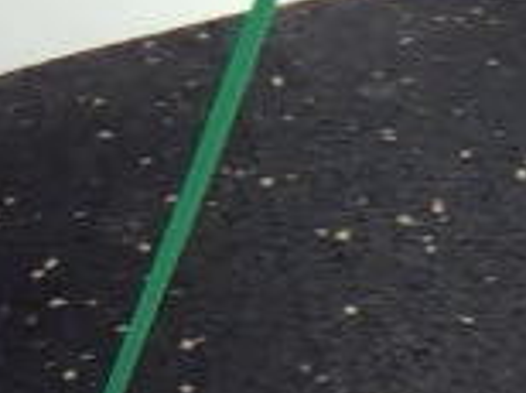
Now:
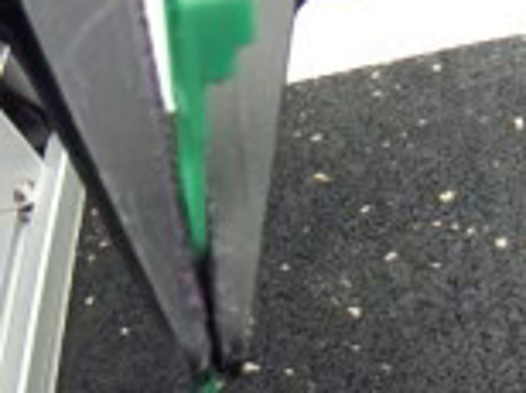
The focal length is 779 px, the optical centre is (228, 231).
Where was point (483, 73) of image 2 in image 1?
[245, 40]
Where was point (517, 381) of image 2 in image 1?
[289, 293]
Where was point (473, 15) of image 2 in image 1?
out of view
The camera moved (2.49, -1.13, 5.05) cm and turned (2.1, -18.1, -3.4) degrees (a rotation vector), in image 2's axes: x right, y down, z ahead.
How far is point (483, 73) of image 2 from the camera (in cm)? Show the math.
Same point in image 1: (245, 40)
Lens distortion: too large to triangulate
Estimated depth ≈ 37.5 cm
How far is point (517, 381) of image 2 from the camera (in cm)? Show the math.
Same point in image 1: (289, 293)
Lens distortion: too large to triangulate
Estimated depth ≈ 28.4 cm
